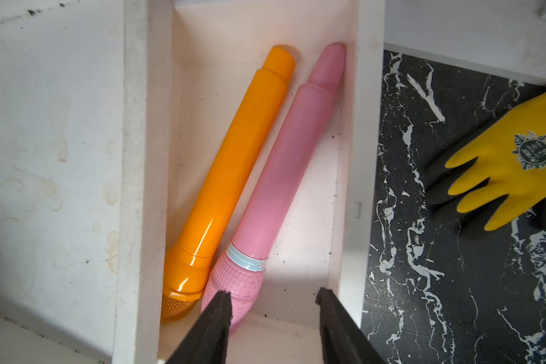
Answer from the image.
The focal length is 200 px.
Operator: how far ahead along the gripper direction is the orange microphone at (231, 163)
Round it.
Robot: 9 cm
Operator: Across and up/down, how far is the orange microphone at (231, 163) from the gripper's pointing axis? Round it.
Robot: 4 cm left, 3 cm up
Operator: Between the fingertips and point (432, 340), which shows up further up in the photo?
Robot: the fingertips
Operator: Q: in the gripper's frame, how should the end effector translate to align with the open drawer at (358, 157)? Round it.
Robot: 4 cm right, 5 cm up
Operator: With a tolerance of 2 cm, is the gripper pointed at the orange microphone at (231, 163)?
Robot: no
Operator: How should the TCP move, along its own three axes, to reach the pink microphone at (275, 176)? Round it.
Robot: 0 cm left, 2 cm up, 8 cm forward
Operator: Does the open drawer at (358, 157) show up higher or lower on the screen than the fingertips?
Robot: higher
